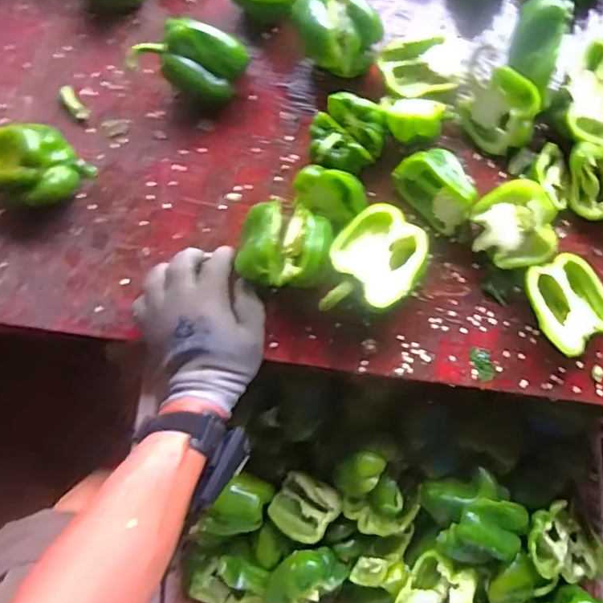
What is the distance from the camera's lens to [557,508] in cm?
50.6

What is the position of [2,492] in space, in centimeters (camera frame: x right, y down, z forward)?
(-45.3, 30.0, 94.8)

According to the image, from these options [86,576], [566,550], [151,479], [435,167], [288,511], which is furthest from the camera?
[288,511]

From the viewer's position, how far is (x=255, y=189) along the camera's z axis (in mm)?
552

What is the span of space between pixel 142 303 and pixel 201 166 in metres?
0.161

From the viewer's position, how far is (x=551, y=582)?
1.667 feet

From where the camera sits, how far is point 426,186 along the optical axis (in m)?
0.477

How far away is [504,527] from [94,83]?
64.2 cm

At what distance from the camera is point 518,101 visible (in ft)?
1.495

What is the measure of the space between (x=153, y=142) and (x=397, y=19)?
0.986ft

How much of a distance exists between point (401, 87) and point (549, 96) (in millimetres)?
151

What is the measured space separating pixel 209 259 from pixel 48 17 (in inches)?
14.15

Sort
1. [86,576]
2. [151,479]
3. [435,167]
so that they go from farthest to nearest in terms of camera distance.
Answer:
1. [435,167]
2. [151,479]
3. [86,576]

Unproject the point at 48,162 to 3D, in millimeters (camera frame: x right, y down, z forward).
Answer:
(-235, -137, 558)

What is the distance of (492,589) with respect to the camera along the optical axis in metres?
0.535

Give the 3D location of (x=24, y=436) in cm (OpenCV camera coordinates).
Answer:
(-43.8, 22.1, 98.0)

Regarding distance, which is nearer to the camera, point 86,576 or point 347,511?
point 86,576

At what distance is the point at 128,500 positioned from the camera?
15.24 inches

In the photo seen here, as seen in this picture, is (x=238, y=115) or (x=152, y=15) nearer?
(x=238, y=115)

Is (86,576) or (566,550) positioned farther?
(566,550)

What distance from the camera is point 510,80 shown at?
451 millimetres

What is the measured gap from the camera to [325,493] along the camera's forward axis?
0.594m

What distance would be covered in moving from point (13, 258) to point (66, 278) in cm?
5.8
